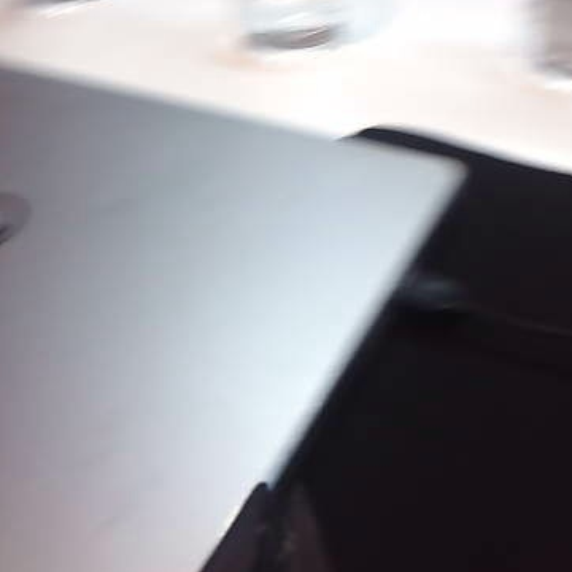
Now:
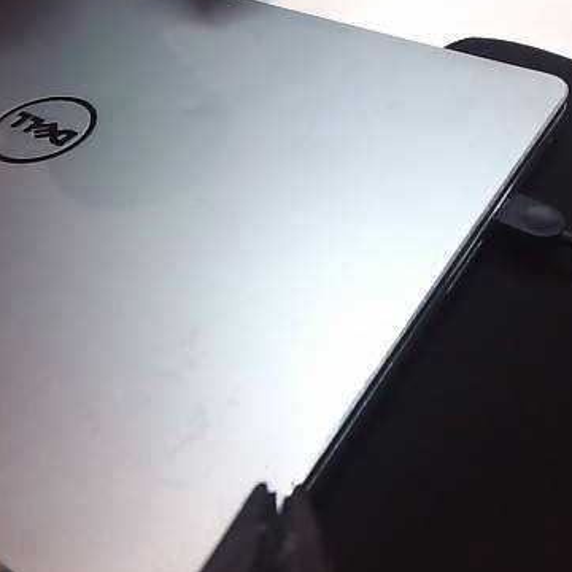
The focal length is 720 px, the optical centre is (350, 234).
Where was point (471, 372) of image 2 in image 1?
[383, 440]
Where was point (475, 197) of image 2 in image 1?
[381, 275]
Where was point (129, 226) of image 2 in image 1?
[51, 321]
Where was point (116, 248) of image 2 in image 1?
[38, 344]
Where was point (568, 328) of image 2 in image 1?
[471, 391]
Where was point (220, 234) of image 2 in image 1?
[140, 323]
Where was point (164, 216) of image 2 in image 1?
[85, 310]
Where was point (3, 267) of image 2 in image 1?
out of view
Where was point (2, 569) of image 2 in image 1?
out of view
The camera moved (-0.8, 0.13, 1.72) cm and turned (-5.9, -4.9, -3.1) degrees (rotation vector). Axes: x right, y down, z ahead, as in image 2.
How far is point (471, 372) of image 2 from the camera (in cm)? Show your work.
In image 1: (383, 440)
Lens distortion: small
Corrected for the turn = (383, 440) rotated by (5.9, 4.9, 3.1) degrees = (435, 366)
Disparity in x = 435 − 471 = -36 px
Pixels from centre = 435 − 350 = 85 px
Depth = (focal length × move right − pixels from centre × move ahead) / disparity = (720 × (-0.8) − 85 × 1.72) / (-36) = (-576 − 146.2) / (-36) = -722.2 / (-36) = 20.1 cm
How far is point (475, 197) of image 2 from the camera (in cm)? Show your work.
In image 1: (381, 275)
Lens distortion: small
Corrected for the turn = (381, 275) rotated by (5.9, 4.9, 3.1) degrees = (443, 204)
Disparity in x = 443 − 475 = -32 px
Pixels from centre = 443 − 350 = 93 px
Depth = (focal length × move right − pixels from centre × move ahead) / disparity = (720 × (-0.8) − 93 × 1.72) / (-32) = (-576 − 159.96) / (-32) = -735.96 / (-32) = 23.0 cm
